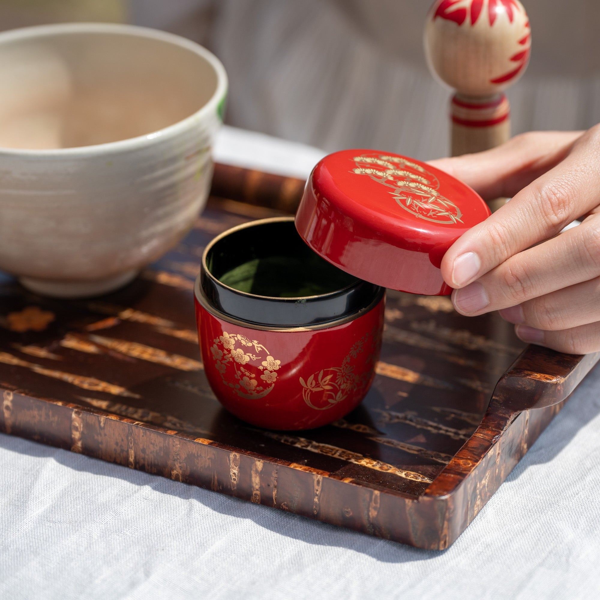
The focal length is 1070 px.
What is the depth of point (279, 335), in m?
0.39
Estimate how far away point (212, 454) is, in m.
0.39
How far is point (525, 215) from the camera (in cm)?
39.5
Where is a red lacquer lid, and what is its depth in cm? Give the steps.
Location: (385, 218)
Endpoints: (303, 198), (461, 234)
Apparent size = √((461 − 303)² + (234 − 198)²) = 162 px
Physical size ≈ 5.9 cm
Depth = focal length × physical size / apparent size = 1070 × 5.9 / 162 = 39.0 cm
